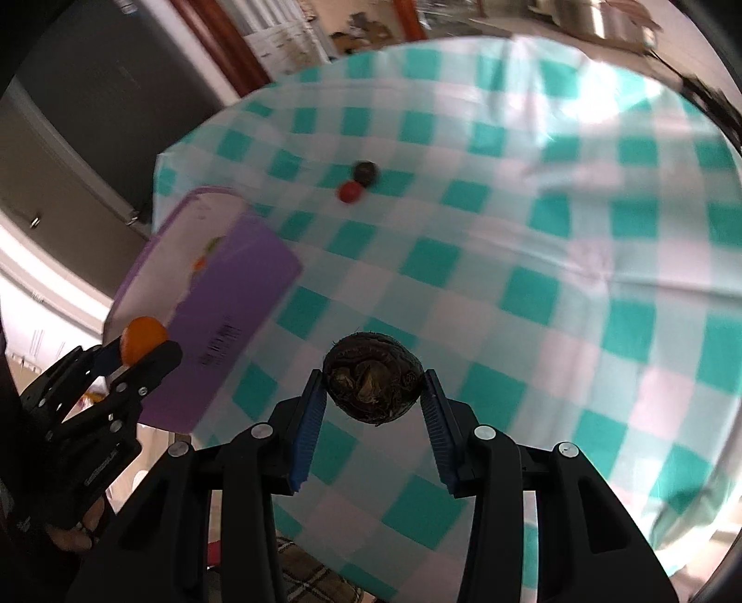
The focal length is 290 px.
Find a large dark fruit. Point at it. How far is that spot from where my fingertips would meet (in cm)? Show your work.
Where the fingertips would meet: pixel (375, 391), depth ≈ 12.9 cm
Large dark fruit: pixel (372, 377), depth ≈ 10.1 cm
Forward = object depth − fingertip depth = 10.1 − 12.9 = -2.8 cm
Right of the fingertips ≈ -0.1 cm
Down from the fingertips ≈ -1.3 cm
Distance = √(forward² + right² + down²) = √((-2.8)² + (-0.1)² + (-1.3)²) = 3.1 cm
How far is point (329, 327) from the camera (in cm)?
31.0
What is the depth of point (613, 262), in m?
0.205
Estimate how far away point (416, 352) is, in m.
0.266
